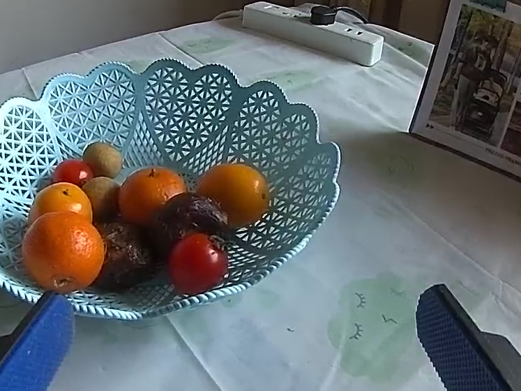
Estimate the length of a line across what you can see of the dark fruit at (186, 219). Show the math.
Actual size ≈ 3.9 cm
Opposite edges: (148, 235), (219, 206)
Apparent size = sqrt((219 - 148)^2 + (235 - 206)^2) = 77 px
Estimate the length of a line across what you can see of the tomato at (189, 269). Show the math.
Actual size ≈ 2.8 cm
Opposite edges: (172, 282), (220, 246)
Apparent size = sqrt((220 - 172)^2 + (282 - 246)^2) = 60 px
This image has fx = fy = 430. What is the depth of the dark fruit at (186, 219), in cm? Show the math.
Distance = focal length * actual size / apparent size = 430 * 3.9 / 77 = 21.8 cm
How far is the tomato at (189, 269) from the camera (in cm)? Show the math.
Distance = focal length * actual size / apparent size = 430 * 2.8 / 60 = 20.1 cm
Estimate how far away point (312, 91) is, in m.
0.408
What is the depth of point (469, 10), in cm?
30.9
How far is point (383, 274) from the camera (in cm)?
23.4
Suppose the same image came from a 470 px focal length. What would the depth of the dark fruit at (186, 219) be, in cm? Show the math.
Distance = focal length * actual size / apparent size = 470 * 3.9 / 77 = 23.8 cm
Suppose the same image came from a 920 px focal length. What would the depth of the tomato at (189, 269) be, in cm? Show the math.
Distance = focal length * actual size / apparent size = 920 * 2.8 / 60 = 42.9 cm
